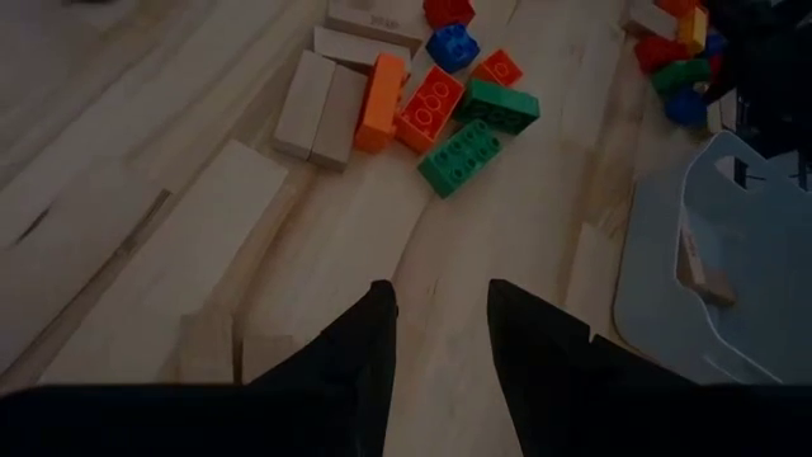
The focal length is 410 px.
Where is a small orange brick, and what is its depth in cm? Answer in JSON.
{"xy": [387, 76], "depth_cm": 29.0}
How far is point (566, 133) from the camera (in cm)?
39.4
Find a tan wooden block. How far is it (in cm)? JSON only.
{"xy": [294, 133], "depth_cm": 26.9}
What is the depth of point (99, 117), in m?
0.238
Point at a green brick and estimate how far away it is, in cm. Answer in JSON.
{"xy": [458, 159], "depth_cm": 30.8}
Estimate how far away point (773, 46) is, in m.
0.371
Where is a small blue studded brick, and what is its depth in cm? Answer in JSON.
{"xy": [452, 48], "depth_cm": 33.9}
